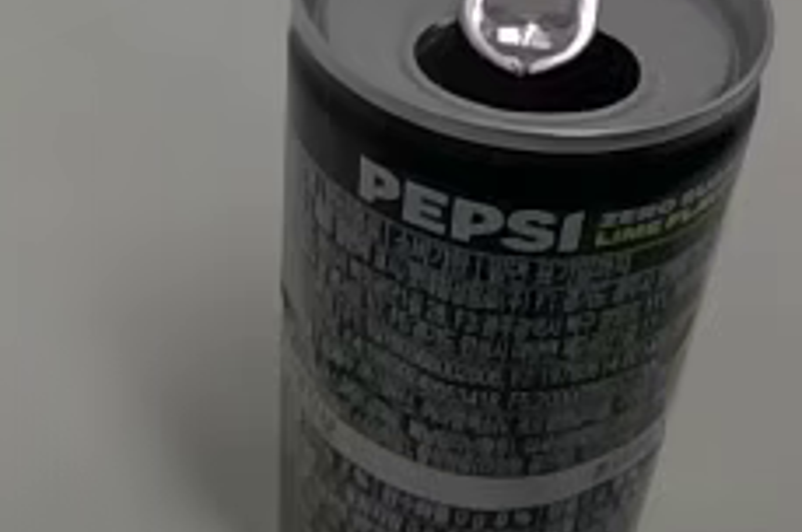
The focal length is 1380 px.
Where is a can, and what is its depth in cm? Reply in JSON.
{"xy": [509, 169], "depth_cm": 13.4}
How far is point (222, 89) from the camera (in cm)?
29.6
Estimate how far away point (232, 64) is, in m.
0.303
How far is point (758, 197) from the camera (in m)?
0.273
